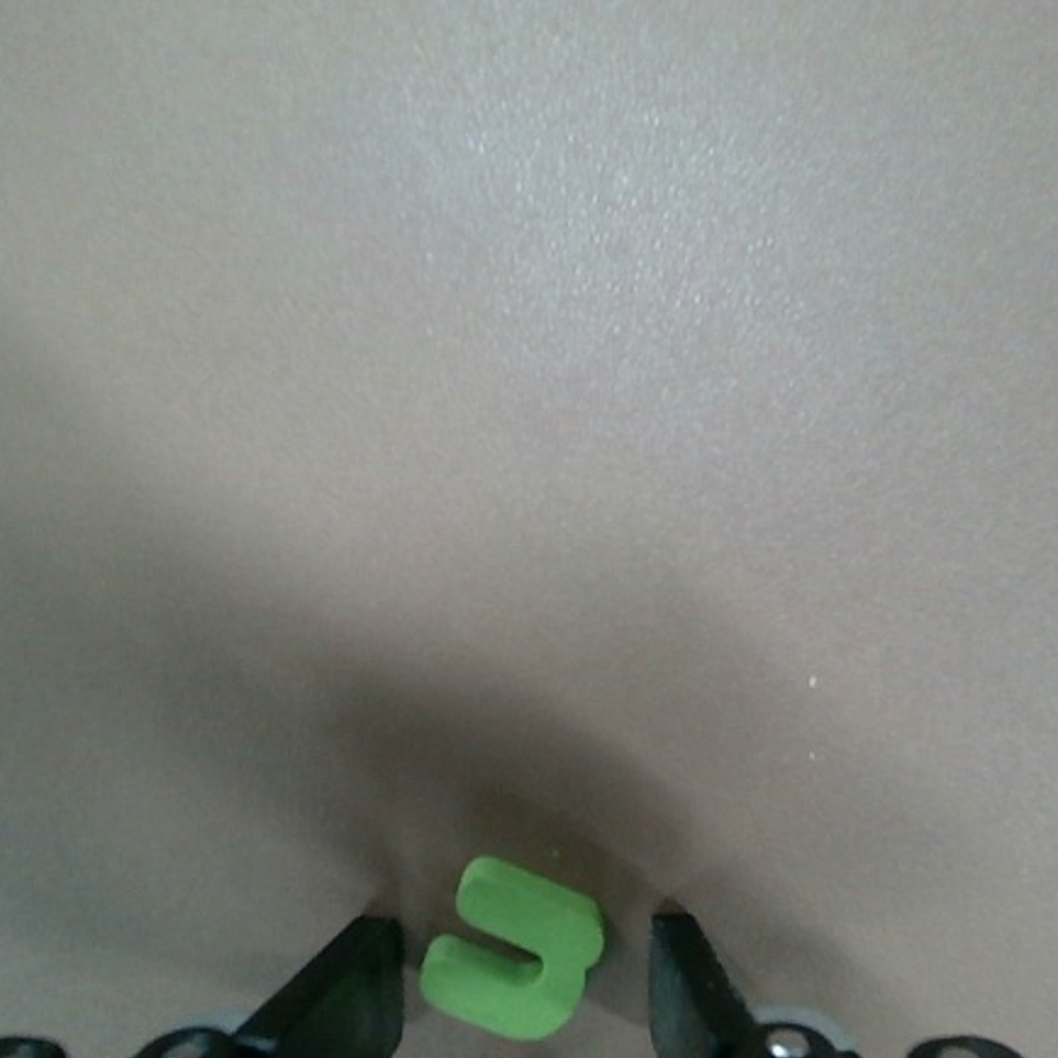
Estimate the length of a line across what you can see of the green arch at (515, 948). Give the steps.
Real size ≈ 2.5 cm
Endpoints: (479, 1027), (549, 877)
Size in pixels = √((549 − 479)² + (1027 − 877)²) = 166 px
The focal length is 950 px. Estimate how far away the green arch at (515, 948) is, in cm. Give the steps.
Distance from the camera = focal length × real size ÷ size in pixels = 950 × 2.5 ÷ 166 = 14.3 cm
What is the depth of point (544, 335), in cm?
14.0
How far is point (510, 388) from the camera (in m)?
0.141
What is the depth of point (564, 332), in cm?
14.0
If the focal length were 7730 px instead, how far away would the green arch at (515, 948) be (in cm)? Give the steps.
Distance from the camera = focal length × real size ÷ size in pixels = 7730 × 2.5 ÷ 166 = 116.4 cm
